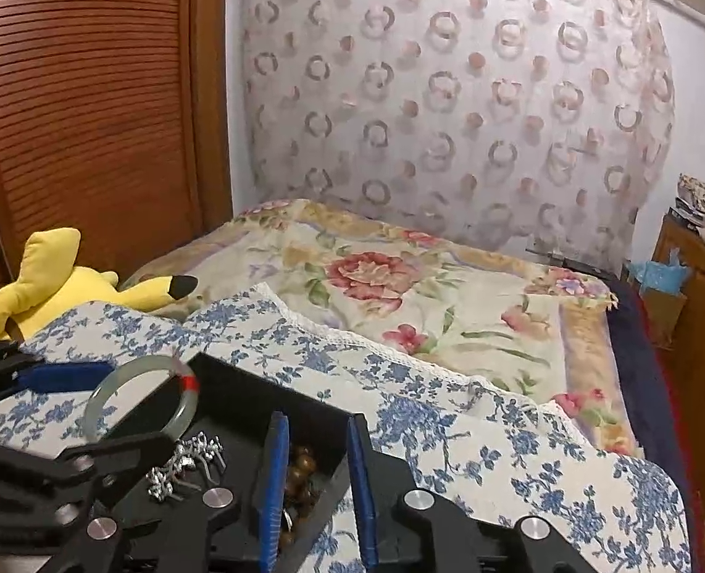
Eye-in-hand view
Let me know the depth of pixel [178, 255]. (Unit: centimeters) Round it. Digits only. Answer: 101
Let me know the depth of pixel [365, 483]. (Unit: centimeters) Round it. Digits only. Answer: 9
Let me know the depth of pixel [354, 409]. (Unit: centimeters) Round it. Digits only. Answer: 28
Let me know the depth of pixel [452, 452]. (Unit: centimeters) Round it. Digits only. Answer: 25
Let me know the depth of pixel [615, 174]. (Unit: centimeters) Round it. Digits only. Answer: 150
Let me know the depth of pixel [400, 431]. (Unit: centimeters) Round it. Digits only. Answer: 27
